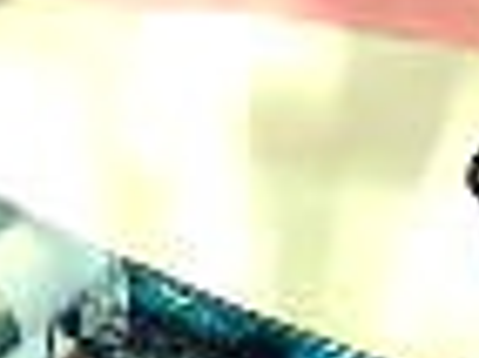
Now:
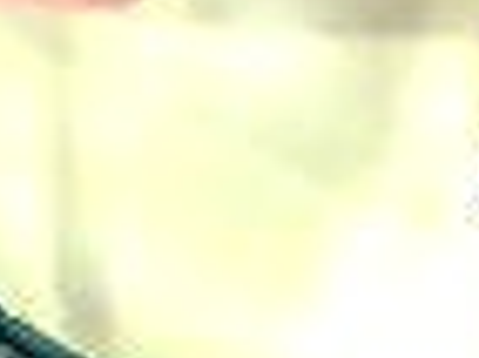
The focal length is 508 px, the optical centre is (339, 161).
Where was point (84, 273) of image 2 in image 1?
[342, 245]
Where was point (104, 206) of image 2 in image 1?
[400, 174]
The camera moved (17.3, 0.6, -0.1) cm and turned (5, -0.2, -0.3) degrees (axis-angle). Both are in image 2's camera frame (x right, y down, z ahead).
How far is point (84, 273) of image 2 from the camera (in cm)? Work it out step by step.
Same point in image 1: (342, 245)
Lens distortion: too large to triangulate
Estimated depth ≈ 31.5 cm
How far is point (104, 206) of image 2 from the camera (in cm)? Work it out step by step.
Same point in image 1: (400, 174)
Lens distortion: too large to triangulate
Estimated depth ≈ 28.3 cm
